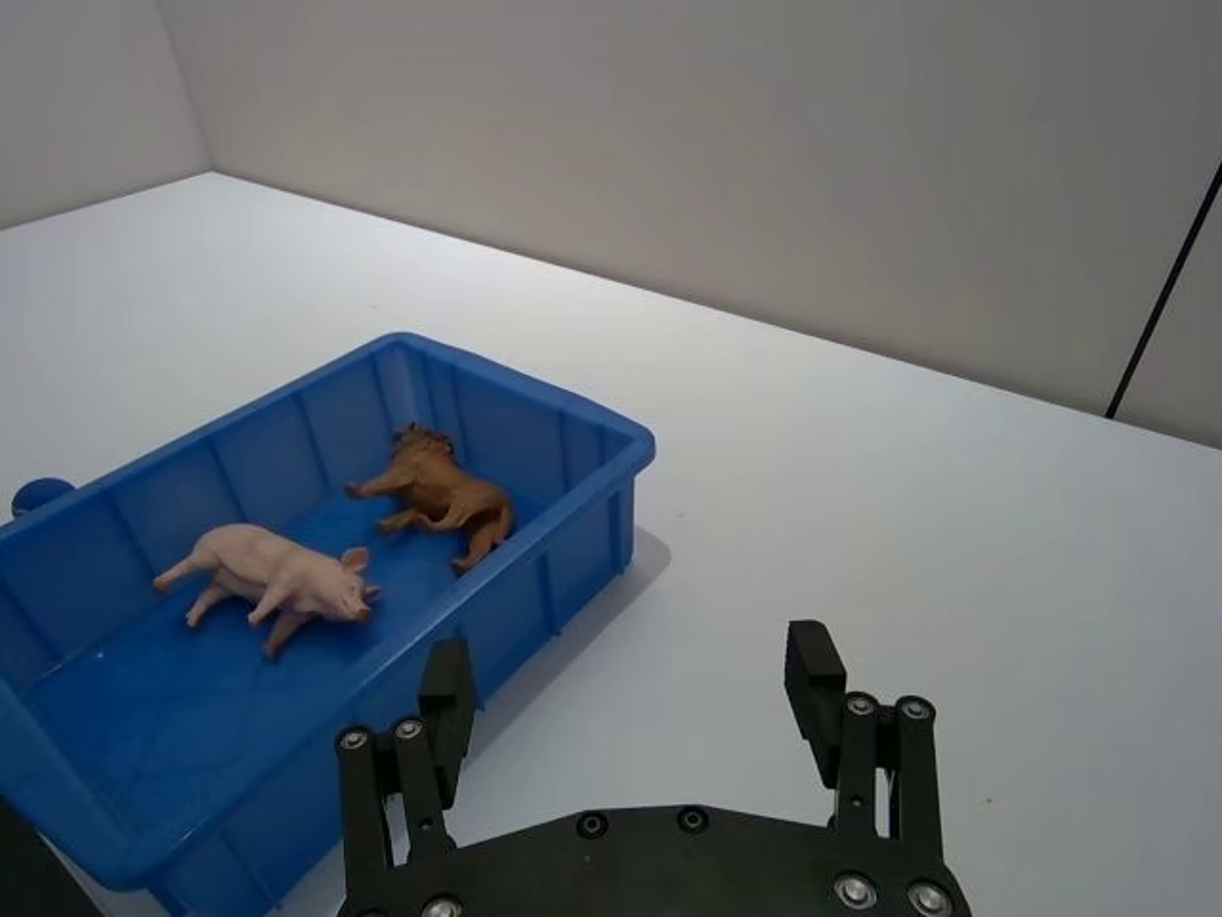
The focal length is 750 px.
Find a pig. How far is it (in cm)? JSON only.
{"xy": [264, 568], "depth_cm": 33.1}
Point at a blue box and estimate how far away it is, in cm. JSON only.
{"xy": [167, 753], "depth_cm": 29.1}
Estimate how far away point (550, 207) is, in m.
0.640
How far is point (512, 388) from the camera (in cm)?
37.2
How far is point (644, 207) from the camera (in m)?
0.587
